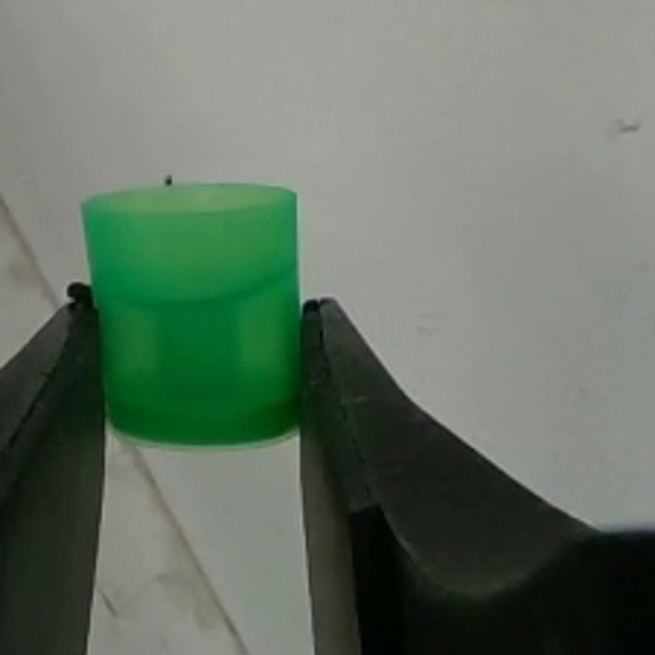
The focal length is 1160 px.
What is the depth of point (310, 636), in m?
0.321
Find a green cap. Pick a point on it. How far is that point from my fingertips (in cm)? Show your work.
Where the fingertips would meet: at (206, 326), depth ≈ 14.9 cm
Green cap: at (193, 257), depth ≈ 13.3 cm
Forward = object depth - fingertip depth = 13.3 - 14.9 = -1.6 cm
Right of the fingertips ≈ -0.1 cm
Down from the fingertips ≈ -1.0 cm
Distance = √(forward² + right² + down²) = √((-1.6)² + (-0.1)² + (-1.0)²) = 1.9 cm
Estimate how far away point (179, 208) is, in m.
0.135
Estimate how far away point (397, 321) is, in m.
0.350
